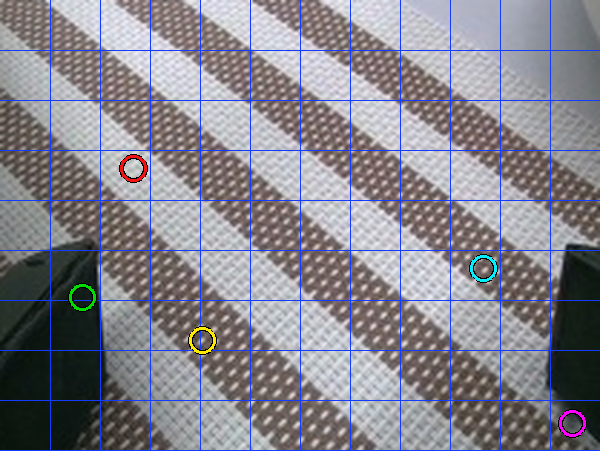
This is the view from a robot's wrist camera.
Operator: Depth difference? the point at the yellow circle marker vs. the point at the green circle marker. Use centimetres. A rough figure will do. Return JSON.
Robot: {"estimate_cm": 2}
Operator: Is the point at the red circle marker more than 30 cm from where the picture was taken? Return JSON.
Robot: {"estimate": false}
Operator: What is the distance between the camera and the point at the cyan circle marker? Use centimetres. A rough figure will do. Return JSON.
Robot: {"estimate_cm": 11}
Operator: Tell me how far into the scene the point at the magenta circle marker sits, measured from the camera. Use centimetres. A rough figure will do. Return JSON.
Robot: {"estimate_cm": 10}
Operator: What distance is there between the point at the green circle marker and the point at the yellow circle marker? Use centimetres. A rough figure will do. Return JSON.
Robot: {"estimate_cm": 3}
